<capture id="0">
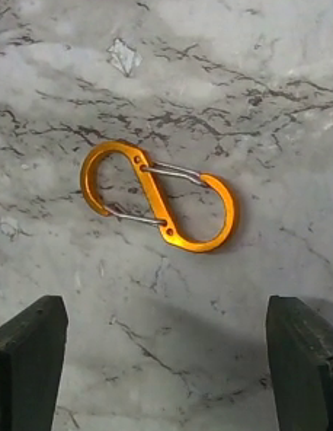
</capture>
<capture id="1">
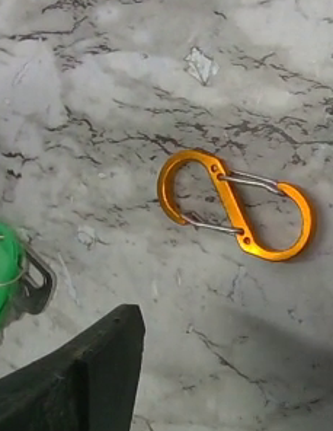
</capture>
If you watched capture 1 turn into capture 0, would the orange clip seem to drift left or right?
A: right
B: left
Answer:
B: left
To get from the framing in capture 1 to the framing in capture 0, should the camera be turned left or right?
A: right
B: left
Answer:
A: right
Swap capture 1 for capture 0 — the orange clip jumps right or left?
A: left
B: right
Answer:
A: left
